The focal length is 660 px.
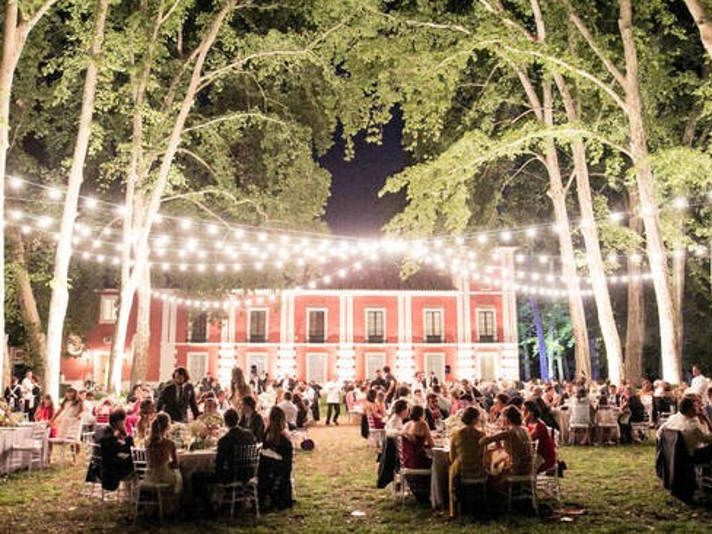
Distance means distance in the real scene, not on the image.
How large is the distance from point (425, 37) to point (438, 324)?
18.4 meters

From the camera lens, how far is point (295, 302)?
32.3 metres

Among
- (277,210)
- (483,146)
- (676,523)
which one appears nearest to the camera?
(676,523)

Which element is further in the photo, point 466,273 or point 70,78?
point 466,273

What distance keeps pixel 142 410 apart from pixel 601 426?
25.3ft

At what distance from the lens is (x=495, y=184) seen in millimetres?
22197

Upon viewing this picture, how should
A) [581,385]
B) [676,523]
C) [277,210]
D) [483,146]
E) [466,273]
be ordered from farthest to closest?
[466,273] → [277,210] → [483,146] → [581,385] → [676,523]

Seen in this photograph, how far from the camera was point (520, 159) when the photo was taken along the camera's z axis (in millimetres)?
25204

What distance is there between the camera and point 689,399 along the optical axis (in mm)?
6782

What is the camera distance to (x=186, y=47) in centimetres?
1884

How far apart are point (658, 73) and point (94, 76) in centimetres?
1198

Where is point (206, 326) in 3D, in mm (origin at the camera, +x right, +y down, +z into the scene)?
(-7315, 2883, 32306)

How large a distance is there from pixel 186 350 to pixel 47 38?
1791 cm

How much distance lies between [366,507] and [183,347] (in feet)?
87.6

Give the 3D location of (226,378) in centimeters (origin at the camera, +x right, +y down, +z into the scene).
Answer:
(-622, 536, 3185)

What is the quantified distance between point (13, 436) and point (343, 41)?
11.2m

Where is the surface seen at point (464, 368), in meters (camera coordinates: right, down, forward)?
(5.18, 4.83, 31.76)

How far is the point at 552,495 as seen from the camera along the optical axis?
23.4 ft

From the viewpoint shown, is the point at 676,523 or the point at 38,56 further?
the point at 38,56

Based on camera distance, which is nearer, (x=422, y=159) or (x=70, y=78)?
(x=70, y=78)

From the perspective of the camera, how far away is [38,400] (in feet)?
43.9

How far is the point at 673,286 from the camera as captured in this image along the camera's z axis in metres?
19.4

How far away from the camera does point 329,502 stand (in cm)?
713
